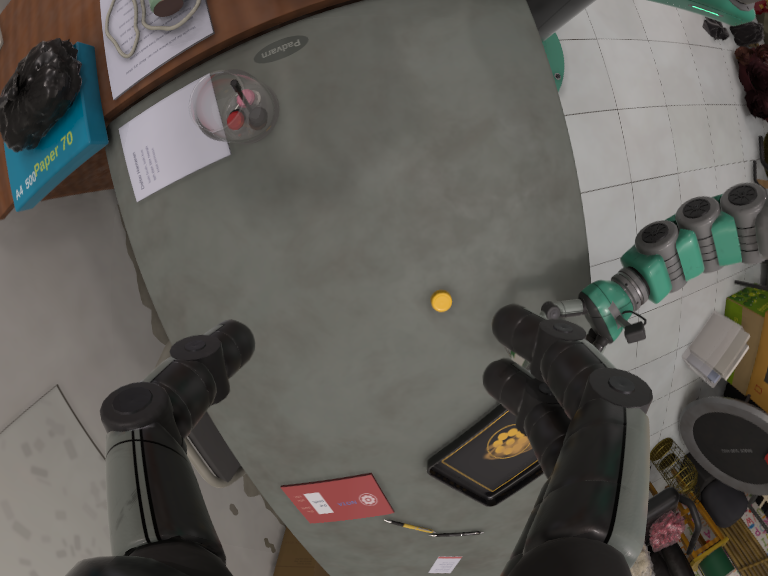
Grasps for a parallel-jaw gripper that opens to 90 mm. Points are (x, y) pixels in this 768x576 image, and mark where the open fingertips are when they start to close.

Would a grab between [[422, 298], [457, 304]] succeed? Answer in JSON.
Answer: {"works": true}

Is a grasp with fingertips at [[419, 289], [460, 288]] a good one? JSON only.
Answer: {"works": false, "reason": "slips"}

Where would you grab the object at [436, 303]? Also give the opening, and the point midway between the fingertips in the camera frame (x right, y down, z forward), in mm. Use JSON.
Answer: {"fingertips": [[423, 305], [457, 292]], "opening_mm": 54, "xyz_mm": [84, 17, 509]}

